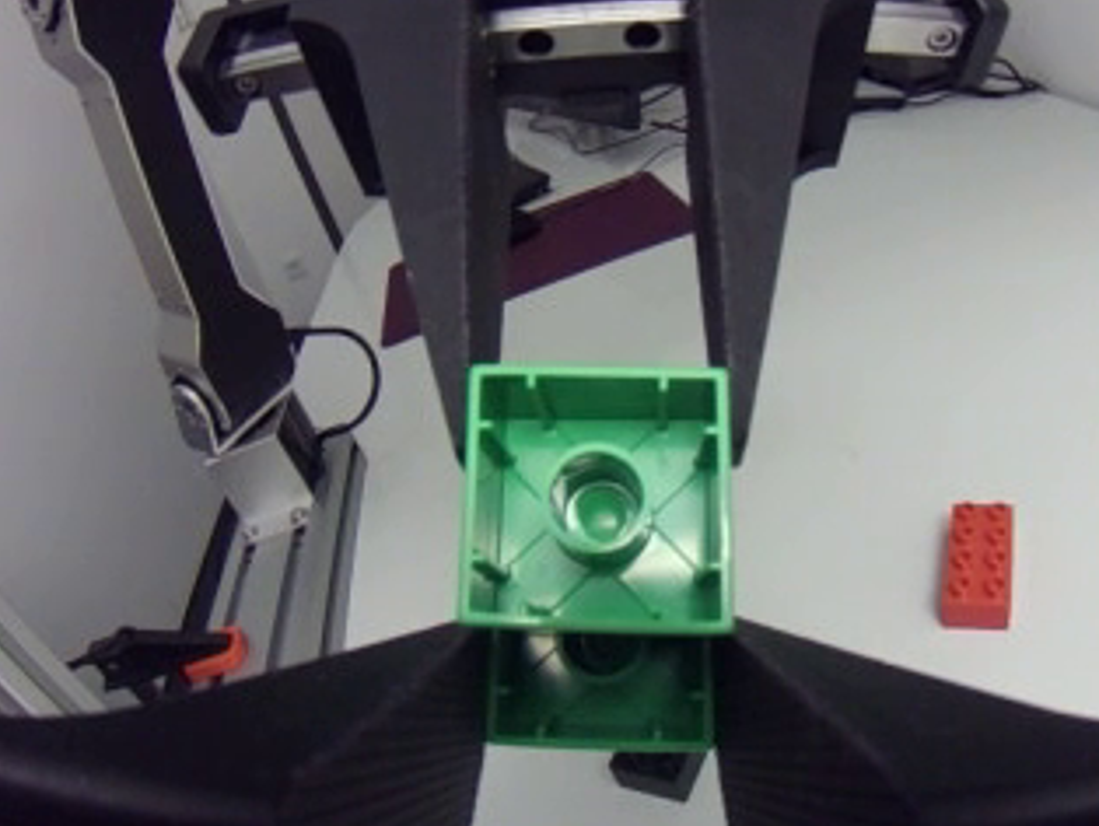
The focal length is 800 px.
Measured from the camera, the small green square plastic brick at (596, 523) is 9.8 cm away.
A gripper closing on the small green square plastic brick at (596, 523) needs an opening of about 3.1 cm.
